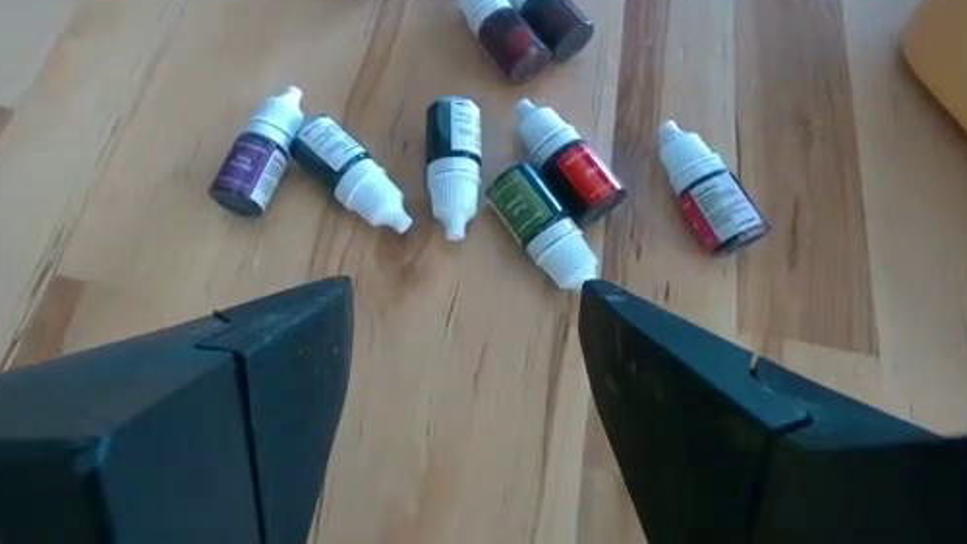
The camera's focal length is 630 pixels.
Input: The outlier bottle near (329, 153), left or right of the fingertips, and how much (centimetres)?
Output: Left by 3.9 centimetres
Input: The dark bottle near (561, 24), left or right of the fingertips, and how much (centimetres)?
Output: Right by 4.3 centimetres
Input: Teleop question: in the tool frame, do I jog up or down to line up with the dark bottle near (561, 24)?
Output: Up
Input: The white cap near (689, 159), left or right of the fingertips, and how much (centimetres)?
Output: Right by 8.0 centimetres
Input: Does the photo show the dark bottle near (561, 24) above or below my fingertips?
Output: Above
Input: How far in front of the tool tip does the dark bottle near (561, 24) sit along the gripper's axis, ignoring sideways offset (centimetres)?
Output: 14.5 centimetres
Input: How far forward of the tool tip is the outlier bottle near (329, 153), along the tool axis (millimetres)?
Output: 101 millimetres
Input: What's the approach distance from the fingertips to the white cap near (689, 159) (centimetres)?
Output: 10.3 centimetres
